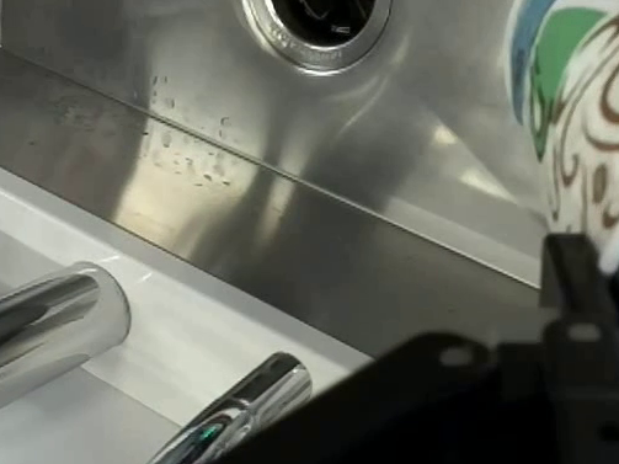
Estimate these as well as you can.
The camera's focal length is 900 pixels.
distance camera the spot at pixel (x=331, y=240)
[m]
Approximately 0.60 m

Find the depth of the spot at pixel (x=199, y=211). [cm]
Approximately 60 cm

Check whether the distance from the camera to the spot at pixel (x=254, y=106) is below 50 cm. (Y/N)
N

